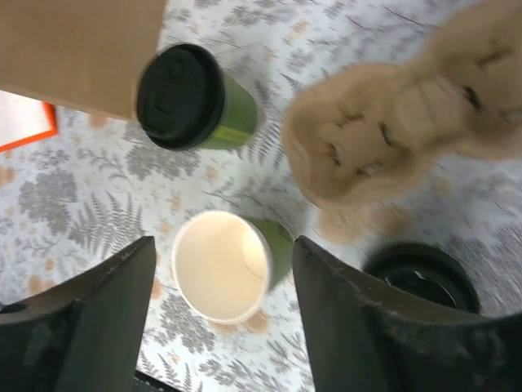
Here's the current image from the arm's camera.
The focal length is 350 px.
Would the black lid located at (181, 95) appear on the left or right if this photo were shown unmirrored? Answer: left
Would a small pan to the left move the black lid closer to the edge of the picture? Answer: no
